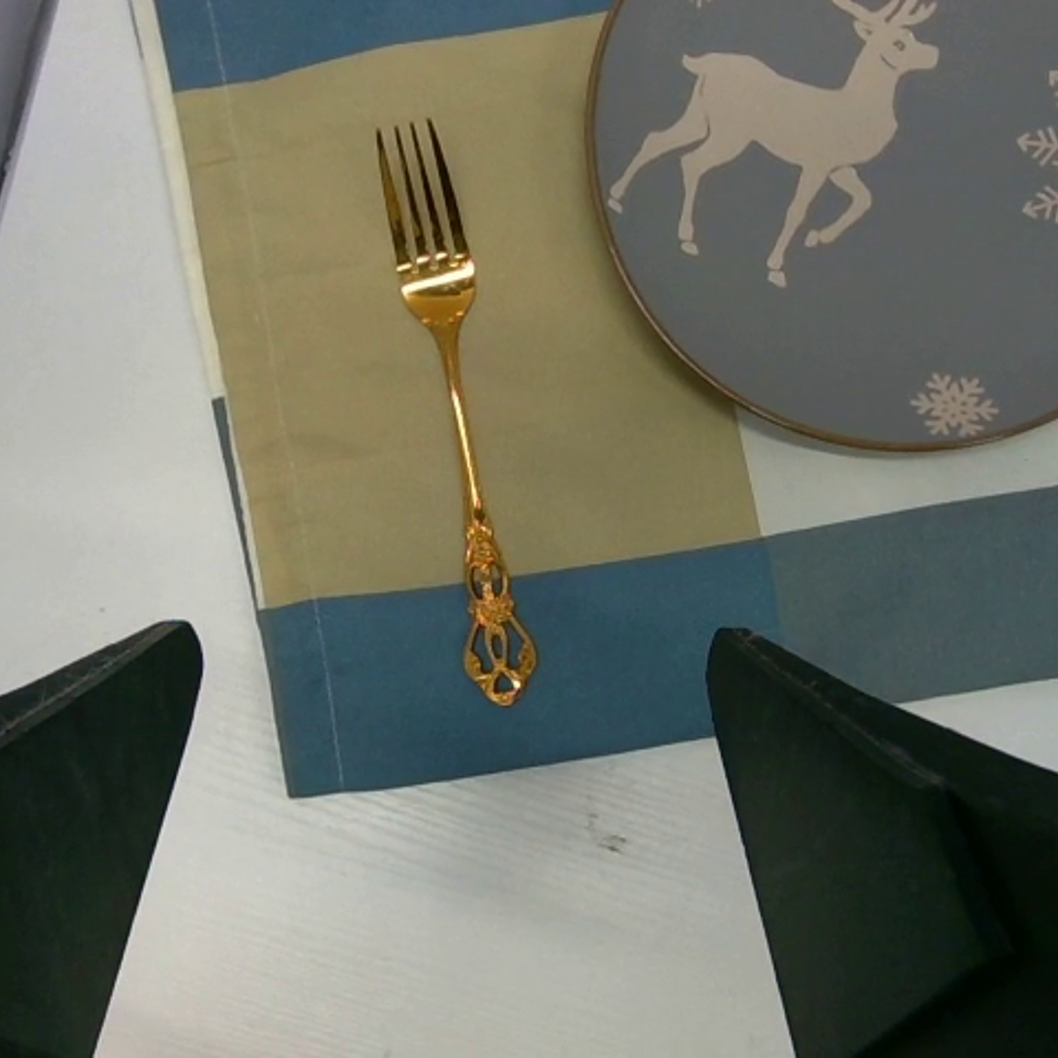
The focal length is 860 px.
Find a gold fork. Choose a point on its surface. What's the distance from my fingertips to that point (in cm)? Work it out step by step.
Where the fingertips would meet: pixel (453, 641), depth ~ 14.9 cm
Gold fork: pixel (450, 375), depth ~ 30.8 cm
Forward = object depth - fingertip depth = 30.8 - 14.9 = 15.9 cm
Right of the fingertips ~ -0.7 cm
Down from the fingertips ~ -7.7 cm
Total distance = sqrt(forward**2 + right**2 + down**2) = sqrt(15.9**2 + (-0.7)**2 + (-7.7)**2) = 17.7 cm
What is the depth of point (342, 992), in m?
0.315
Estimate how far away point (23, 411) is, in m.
0.326
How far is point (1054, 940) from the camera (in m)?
0.060
